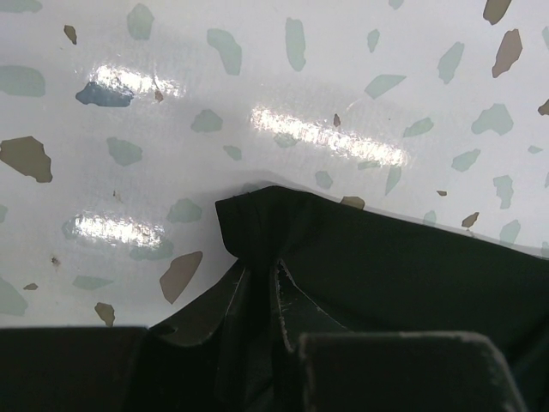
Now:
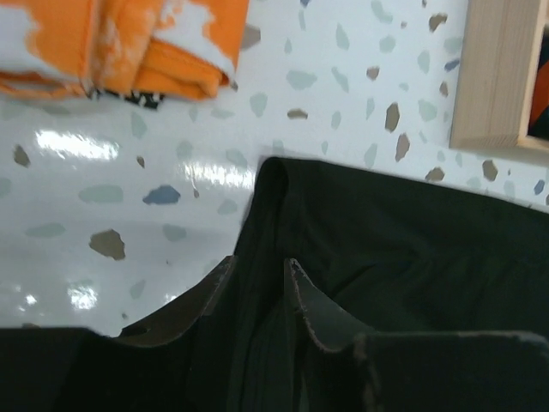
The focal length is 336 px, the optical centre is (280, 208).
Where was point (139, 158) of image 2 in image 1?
[68, 27]
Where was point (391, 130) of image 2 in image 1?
[493, 21]
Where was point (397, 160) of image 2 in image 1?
[495, 75]
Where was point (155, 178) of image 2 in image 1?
[95, 62]
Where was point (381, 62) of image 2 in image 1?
out of view
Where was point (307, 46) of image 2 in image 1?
out of view
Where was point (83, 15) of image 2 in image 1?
out of view
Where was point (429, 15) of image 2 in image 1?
out of view
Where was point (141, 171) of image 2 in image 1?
[72, 49]
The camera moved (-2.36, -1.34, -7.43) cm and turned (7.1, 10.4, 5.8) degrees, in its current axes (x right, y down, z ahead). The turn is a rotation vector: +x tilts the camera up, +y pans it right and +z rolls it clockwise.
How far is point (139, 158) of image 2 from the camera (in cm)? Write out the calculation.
Match in image 1: (68, 27)
Lens distortion: small
With the camera's turn undone = (68, 27) rotated by (-7.1, -10.4, -5.8) degrees = (-31, 82)
Parallax in x = -31 - 139 = -170 px
Pixels from centre = -31 - 280 = -311 px
Depth = (focal length * move right - pixels from centre * move ahead) / parallax = (336 * (-2.36) - (-311) * (-7.43)) / (-170) = (-792.96 - 2310.73) / (-170) = -3103.69 / (-170) = 18.3 cm
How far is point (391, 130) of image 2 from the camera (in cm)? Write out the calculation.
Match in image 1: (493, 21)
Lens distortion: small
With the camera's turn undone = (493, 21) rotated by (-7.1, -10.4, -5.8) degrees = (392, 70)
Parallax in y = 70 - 130 = -60 px
Pixels from centre = 70 - 208 = -138 px
Depth = (focal length * move down - pixels from centre * move ahead) / parallax = (336 * (-1.34) - (-138) * (-7.43)) / (-60) = (-450.24 - 1025.34) / (-60) = -1475.58 / (-60) = 24.6 cm
